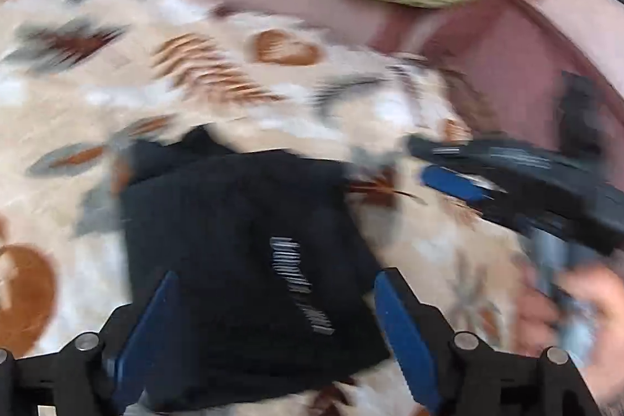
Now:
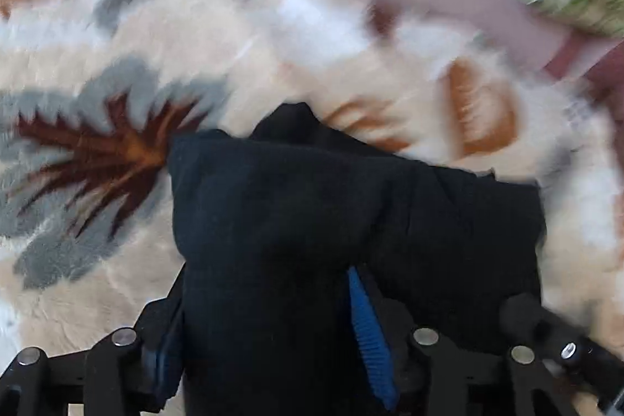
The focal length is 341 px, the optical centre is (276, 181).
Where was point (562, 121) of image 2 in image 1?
[376, 69]
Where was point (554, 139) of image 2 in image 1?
[362, 71]
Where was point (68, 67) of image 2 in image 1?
[57, 17]
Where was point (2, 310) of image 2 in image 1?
[19, 82]
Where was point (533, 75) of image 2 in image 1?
[357, 47]
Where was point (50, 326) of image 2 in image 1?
[41, 85]
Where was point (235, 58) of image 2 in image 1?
[134, 19]
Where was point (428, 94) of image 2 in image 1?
[240, 39]
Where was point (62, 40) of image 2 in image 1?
[54, 8]
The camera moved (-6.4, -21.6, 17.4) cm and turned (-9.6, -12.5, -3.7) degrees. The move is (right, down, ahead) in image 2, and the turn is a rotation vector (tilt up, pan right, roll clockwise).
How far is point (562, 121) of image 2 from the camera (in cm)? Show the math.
In image 1: (376, 69)
Lens distortion: too large to triangulate
Depth by eye ≈ 34.6 cm
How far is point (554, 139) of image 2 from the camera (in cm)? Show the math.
In image 1: (362, 71)
Lens distortion: too large to triangulate
Depth by eye ≈ 31.0 cm
